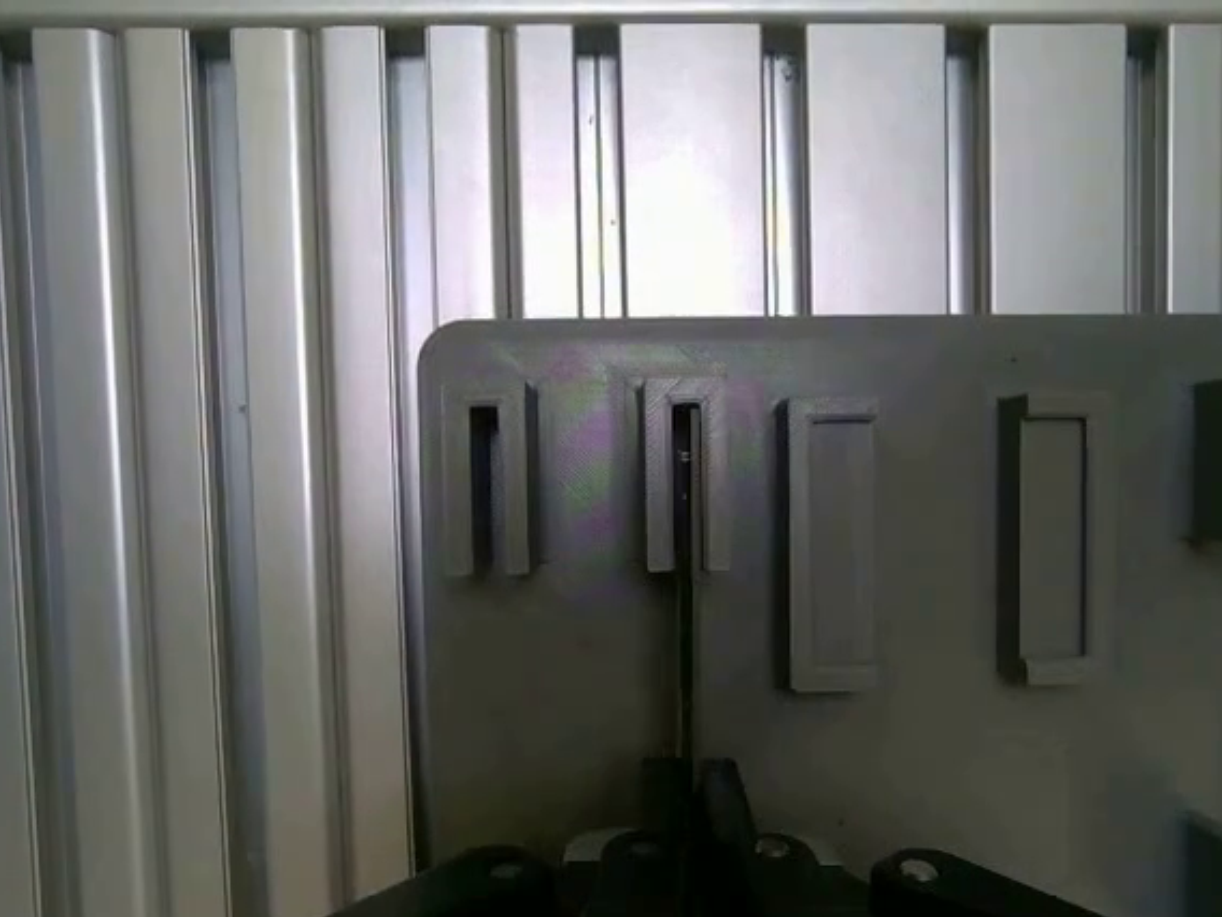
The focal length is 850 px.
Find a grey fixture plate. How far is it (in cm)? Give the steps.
Pixel: (881, 730)
Opposite edges: (864, 319), (864, 866)
Size in pixels = 866 - 319 = 547 px
True size ≈ 11.5 cm
Distance from the camera = focal length * true size / size in pixels = 850 * 11.5 / 547 = 17.9 cm
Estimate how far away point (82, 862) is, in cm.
18.0
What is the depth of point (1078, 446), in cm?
16.9
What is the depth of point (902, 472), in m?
0.17
